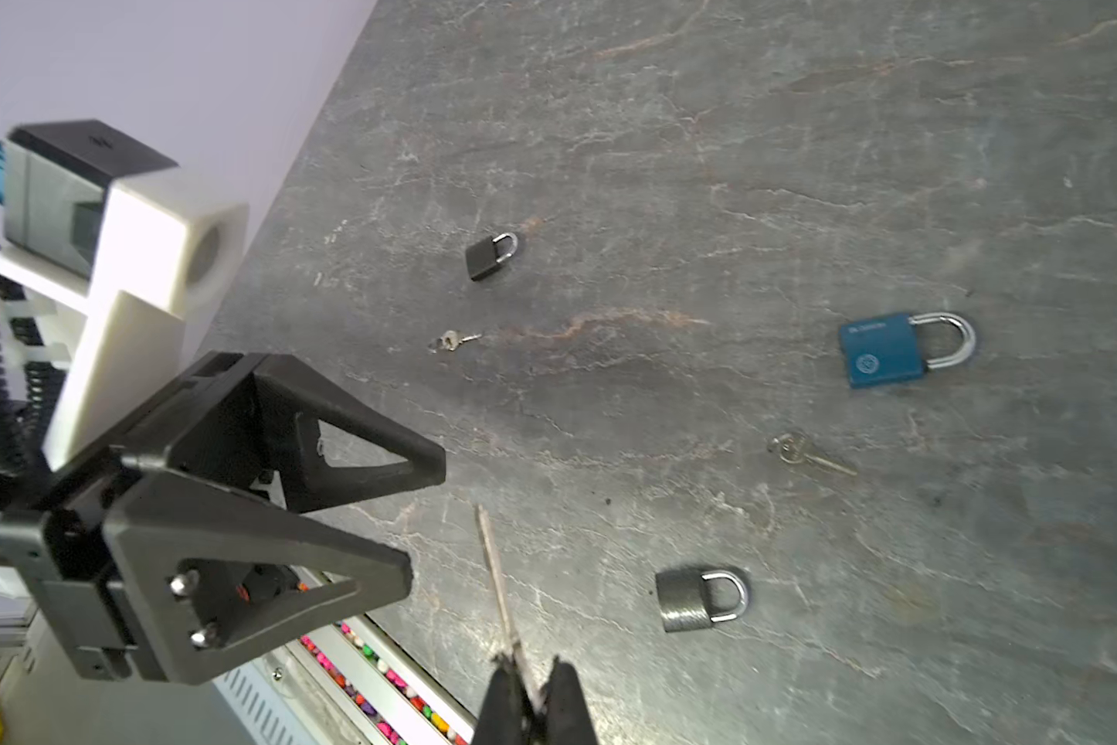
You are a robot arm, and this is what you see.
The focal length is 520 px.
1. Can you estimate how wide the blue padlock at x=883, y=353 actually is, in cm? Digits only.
3.5
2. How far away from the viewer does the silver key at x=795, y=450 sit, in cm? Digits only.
31.4
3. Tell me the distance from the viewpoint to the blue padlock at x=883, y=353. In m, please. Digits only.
0.294
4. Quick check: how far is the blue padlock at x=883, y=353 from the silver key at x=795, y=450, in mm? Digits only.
69
